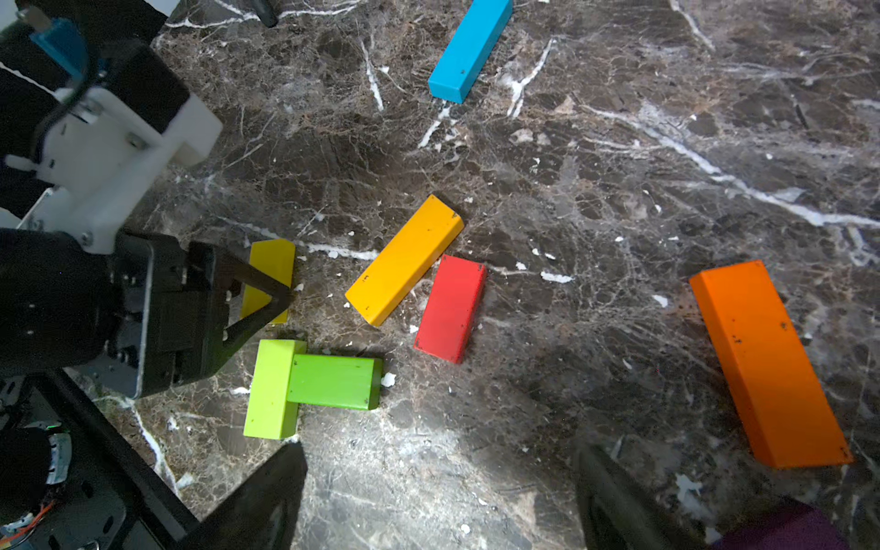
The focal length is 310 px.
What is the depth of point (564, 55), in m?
0.23
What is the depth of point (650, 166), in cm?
19.8
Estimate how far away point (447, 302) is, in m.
0.19
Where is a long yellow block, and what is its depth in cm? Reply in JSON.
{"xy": [435, 226], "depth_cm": 20.9}
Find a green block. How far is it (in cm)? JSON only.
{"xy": [328, 381], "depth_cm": 20.1}
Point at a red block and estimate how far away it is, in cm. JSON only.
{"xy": [447, 319], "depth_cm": 19.1}
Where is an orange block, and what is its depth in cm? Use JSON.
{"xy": [793, 430], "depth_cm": 13.9}
